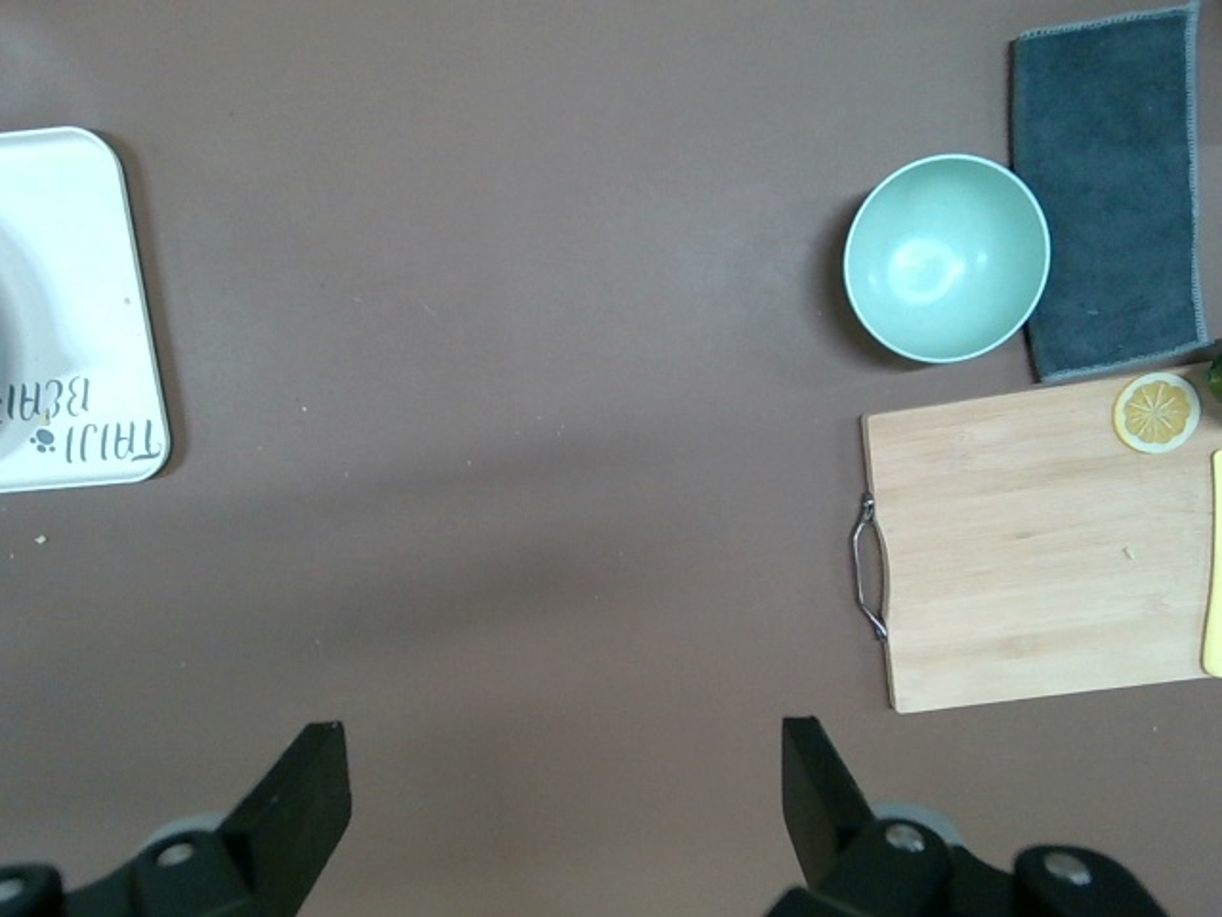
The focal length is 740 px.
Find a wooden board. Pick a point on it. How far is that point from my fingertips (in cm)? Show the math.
Where the fingertips would meet: pixel (566, 730), depth ≈ 16.4 cm
Wooden board: pixel (1051, 549), depth ≈ 54.6 cm
Forward = object depth − fingertip depth = 54.6 − 16.4 = 38.2 cm
Right of the fingertips ≈ 33.5 cm
Down from the fingertips ≈ 0.6 cm
Total distance = √(forward² + right² + down²) = √(38.2² + 33.5² + 0.6²) = 50.8 cm
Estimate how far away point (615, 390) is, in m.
0.555
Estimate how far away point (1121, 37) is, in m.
0.501
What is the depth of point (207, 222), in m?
0.550
